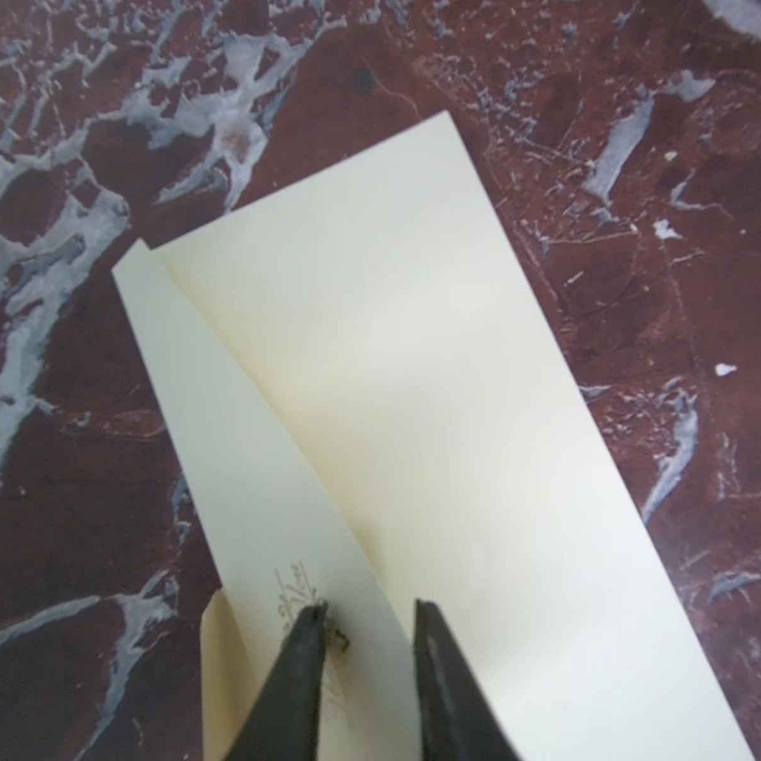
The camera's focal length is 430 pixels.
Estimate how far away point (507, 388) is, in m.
0.120
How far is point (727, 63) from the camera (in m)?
0.128
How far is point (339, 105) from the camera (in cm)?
13.2
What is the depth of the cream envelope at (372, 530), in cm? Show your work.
True size ≈ 11.3 cm
Endpoints: (223, 594), (599, 435)
Size in the image = sqrt((599 - 223)^2 + (594 - 435)^2) = 408 px
Distance = focal length * true size / size in the image = 430 * 11.3 / 408 = 11.9 cm
